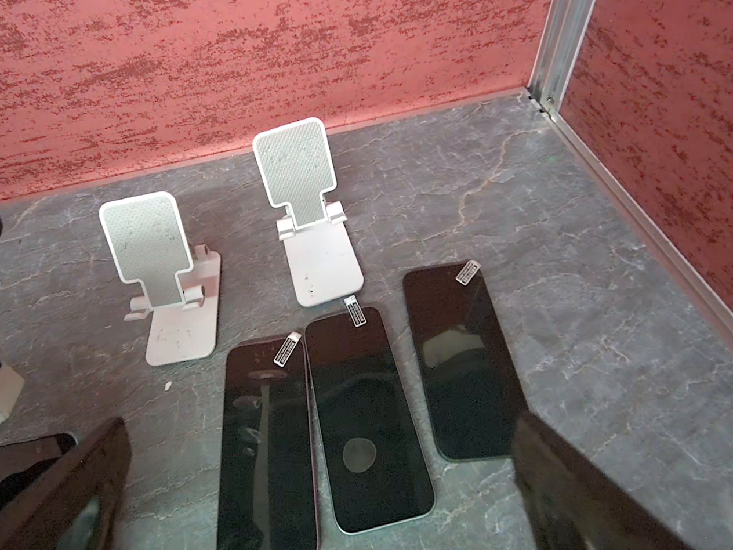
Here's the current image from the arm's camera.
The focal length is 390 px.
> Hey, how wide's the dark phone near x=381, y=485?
2.7 in
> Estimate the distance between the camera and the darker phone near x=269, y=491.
11.1 in
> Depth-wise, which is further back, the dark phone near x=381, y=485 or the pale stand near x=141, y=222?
the pale stand
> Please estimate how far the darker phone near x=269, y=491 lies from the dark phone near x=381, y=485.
3.2 in
